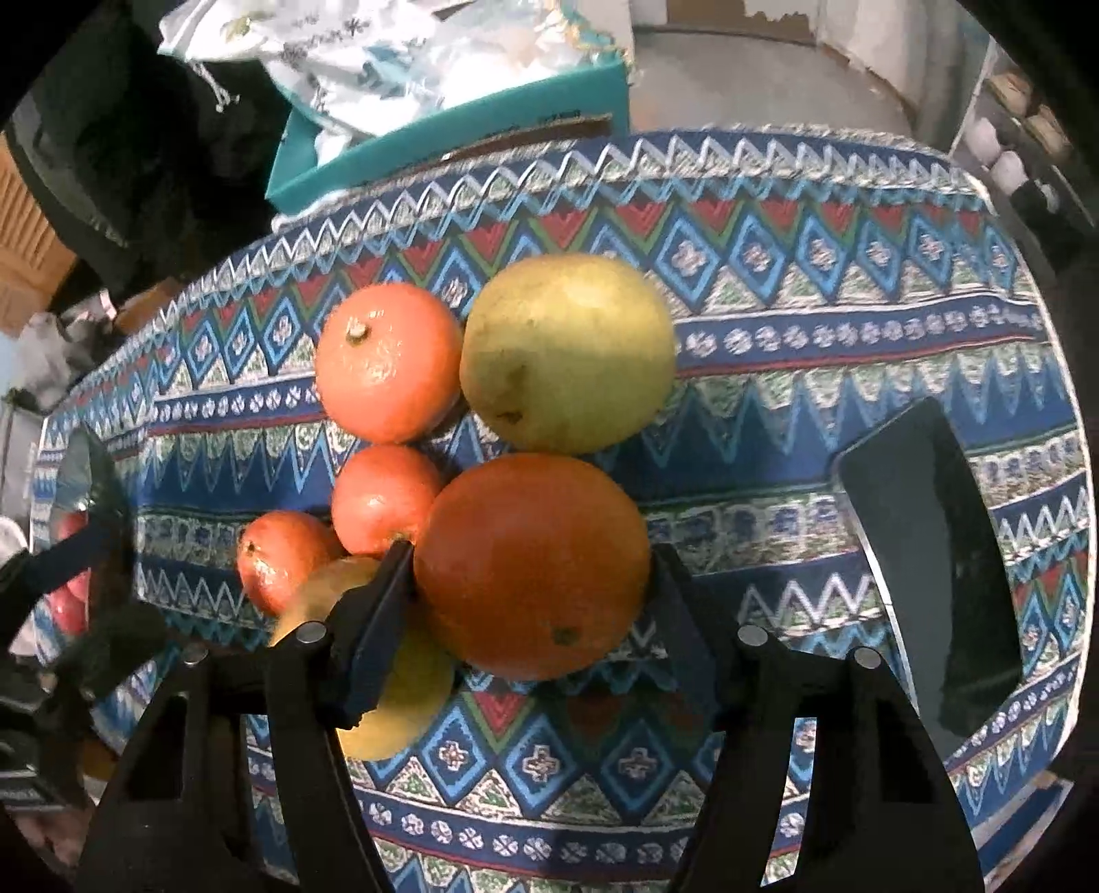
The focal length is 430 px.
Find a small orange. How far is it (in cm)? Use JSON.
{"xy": [391, 345], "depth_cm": 13.6}
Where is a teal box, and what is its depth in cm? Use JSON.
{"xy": [597, 91], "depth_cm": 26.5}
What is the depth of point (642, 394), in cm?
12.2
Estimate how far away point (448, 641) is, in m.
0.101
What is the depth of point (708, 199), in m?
0.162
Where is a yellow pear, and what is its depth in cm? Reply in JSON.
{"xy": [570, 339], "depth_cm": 11.4}
